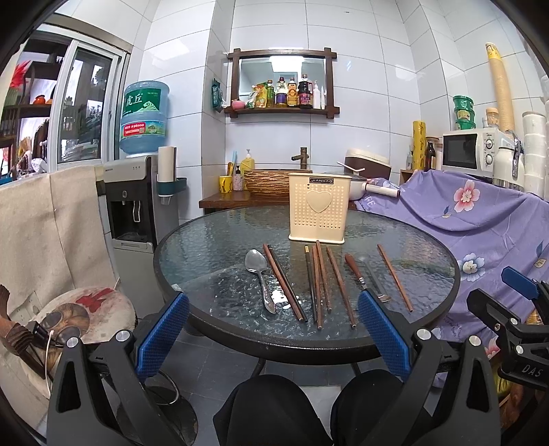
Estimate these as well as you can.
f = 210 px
What distance is the surface at <261, 377> from the camera at? [m] Just the number. 0.295
Given the wooden-handled spoon at <357, 271> and the surface at <222, 125>, return the one closer to the camera. wooden-handled spoon at <357, 271>
When you look at this picture and think about how far things are from the camera, which would you say is nearer, the cream perforated utensil holder at <319, 209> or the lone chopstick at <395, 278>? lone chopstick
What depth does the camera see the surface at <374, 100> at? [m] Just the number. 1.174
How far off is the surface at <208, 269> from whoever took this picture? [m] Just the number. 0.356
